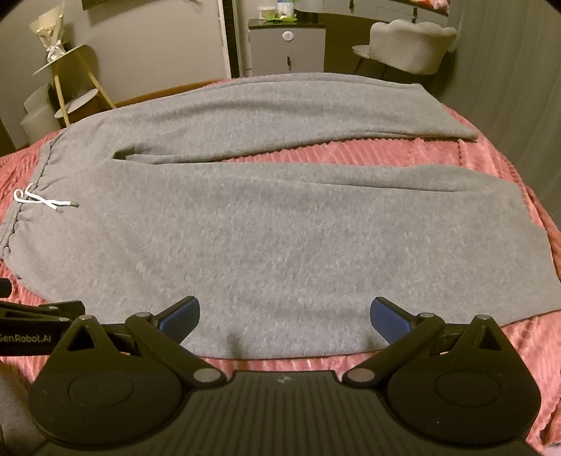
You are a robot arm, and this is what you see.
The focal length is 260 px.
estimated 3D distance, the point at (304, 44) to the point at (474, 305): 53.4 in.
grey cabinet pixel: (286, 49)
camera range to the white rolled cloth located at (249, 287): Not found.
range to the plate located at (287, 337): Not in frame.
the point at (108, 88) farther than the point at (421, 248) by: 44.7 in.
